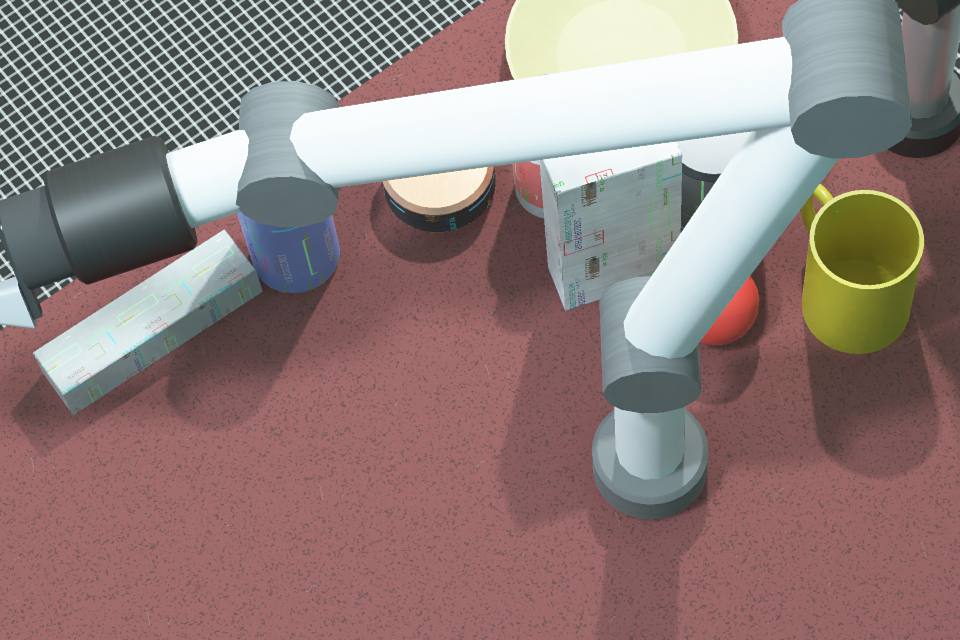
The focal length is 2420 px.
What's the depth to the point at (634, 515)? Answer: 1.69 m
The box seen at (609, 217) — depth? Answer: 1.68 m
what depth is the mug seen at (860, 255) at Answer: 1.77 m
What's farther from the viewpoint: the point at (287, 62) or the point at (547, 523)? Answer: the point at (287, 62)
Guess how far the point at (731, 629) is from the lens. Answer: 1.66 m
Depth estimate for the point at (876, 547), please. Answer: 1.68 m
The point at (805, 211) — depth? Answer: 1.75 m
